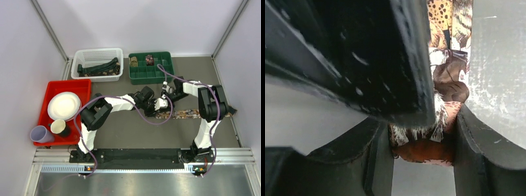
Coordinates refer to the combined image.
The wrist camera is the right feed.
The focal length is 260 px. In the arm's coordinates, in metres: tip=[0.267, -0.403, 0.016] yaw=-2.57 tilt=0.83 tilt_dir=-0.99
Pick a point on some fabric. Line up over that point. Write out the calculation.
Fabric: pixel (425, 140)
Going straight down, the gripper lands at: (423, 103)
Offset right in the picture ≈ 0.002 m
Offset up in the picture ≈ -0.011 m
Picture right, in the arm's axes = (cos(yaw), sin(yaw)) = (cos(-2.57), sin(-2.57)) = (-0.841, -0.541)
Picture up, in the arm's axes = (-sin(yaw), cos(yaw)) = (0.541, -0.841)
Move = offset right × picture right + offset up × picture up = 0.002 × (-0.841, -0.541) + (-0.011) × (0.541, -0.841) = (-0.008, 0.008) m
Target = tip + move = (0.267, -0.403) + (-0.008, 0.008) = (0.259, -0.395) m
Distance to move = √((-0.008)² + 0.008²) = 0.011 m
Already lined up (within 0.02 m)? 0.011 < 0.02, so yes
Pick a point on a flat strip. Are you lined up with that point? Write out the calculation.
Flat strip: pixel (448, 11)
Going straight down, the gripper lands at: (423, 103)
Offset right in the picture ≈ 0.014 m
Offset up in the picture ≈ 0.049 m
Picture right, in the arm's axes = (cos(yaw), sin(yaw)) = (cos(-2.57), sin(-2.57)) = (-0.841, -0.541)
Picture up, in the arm's axes = (-sin(yaw), cos(yaw)) = (0.541, -0.841)
Move = offset right × picture right + offset up × picture up = 0.014 × (-0.841, -0.541) + 0.049 × (0.541, -0.841) = (0.015, -0.049) m
Target = tip + move = (0.267, -0.403) + (0.015, -0.049) = (0.282, -0.452) m
Distance to move = √(0.015² + (-0.049)²) = 0.051 m
Lined up (within 0.02 m)? 0.051 ≥ 0.02, so no
